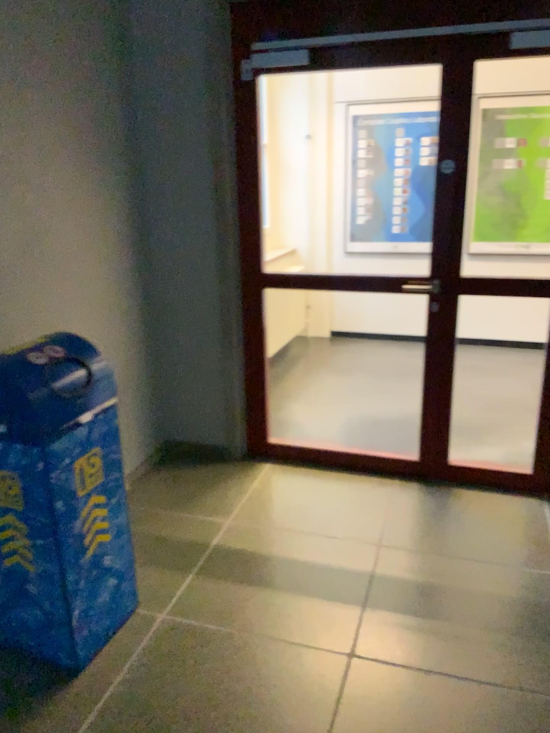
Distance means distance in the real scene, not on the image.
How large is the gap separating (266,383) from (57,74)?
272 cm

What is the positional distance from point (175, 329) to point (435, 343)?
4.72ft

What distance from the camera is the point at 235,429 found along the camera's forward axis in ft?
11.7

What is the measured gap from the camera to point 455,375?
479cm

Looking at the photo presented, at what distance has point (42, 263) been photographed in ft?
8.32

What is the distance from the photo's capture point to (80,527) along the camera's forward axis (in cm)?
201

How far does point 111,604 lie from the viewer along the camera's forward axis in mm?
2189

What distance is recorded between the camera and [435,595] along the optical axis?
2.42 m

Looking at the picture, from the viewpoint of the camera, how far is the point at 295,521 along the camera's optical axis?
296 centimetres

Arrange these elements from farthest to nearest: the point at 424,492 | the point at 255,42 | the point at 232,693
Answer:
the point at 424,492
the point at 255,42
the point at 232,693

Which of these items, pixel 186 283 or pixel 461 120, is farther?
pixel 186 283

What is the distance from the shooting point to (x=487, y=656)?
2.12m

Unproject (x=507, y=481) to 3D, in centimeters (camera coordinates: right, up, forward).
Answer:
(119, -63, 314)

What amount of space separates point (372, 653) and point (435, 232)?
1.88 meters

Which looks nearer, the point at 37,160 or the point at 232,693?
the point at 232,693

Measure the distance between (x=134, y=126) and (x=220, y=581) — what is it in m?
2.25

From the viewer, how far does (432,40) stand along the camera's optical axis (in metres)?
2.71

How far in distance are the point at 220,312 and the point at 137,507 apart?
3.66 feet

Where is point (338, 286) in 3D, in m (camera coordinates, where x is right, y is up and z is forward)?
(0.34, 0.39, 3.31)

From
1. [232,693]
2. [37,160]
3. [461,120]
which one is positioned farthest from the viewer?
[461,120]

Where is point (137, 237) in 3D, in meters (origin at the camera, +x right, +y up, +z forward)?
(-0.72, 0.64, 3.24)

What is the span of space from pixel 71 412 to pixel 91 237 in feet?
3.97

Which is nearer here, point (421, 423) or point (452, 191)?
point (452, 191)
